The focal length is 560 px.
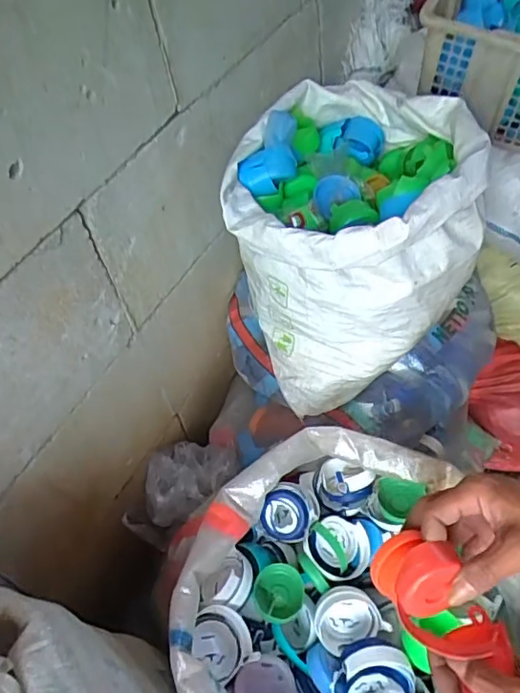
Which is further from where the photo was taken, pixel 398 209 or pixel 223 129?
pixel 223 129

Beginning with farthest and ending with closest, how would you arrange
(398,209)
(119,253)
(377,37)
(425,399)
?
(377,37), (425,399), (119,253), (398,209)

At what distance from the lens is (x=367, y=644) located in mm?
564

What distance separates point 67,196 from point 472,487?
1.534ft

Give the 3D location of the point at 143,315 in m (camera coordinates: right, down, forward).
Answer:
(-0.156, -0.042, 0.747)

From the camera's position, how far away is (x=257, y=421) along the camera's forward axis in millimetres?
860

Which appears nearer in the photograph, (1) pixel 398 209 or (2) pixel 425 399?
(1) pixel 398 209

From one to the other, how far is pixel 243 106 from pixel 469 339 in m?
0.475

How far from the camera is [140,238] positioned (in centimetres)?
70.0

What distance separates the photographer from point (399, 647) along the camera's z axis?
0.559 meters

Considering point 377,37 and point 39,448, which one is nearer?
point 39,448

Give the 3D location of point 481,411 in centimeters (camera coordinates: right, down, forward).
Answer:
(44.5, 13.2, 111.8)

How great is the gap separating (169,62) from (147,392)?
0.443 m

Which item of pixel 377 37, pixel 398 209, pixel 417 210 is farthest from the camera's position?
pixel 377 37

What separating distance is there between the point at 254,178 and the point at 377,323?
0.233m

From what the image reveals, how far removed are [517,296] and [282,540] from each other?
634 mm

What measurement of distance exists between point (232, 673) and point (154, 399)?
1.298 ft

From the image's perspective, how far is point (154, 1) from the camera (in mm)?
647

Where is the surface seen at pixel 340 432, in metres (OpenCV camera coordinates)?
(0.093, 0.100, 0.640)

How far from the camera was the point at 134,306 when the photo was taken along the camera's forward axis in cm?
72.0

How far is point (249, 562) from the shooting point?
632 millimetres

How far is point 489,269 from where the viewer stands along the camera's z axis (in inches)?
38.50

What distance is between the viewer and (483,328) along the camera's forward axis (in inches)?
32.85
